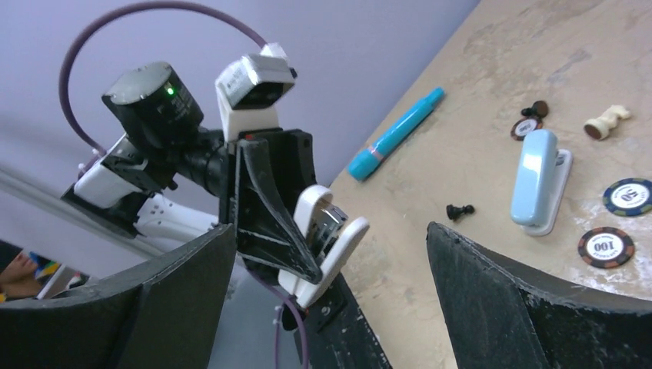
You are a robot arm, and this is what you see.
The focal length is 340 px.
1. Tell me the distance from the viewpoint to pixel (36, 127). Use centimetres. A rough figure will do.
About 65 centimetres
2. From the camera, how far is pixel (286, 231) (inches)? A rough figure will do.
About 10 inches
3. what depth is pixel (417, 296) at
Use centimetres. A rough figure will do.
About 42 centimetres
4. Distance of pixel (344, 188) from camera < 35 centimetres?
No
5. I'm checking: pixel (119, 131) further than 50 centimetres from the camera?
Yes
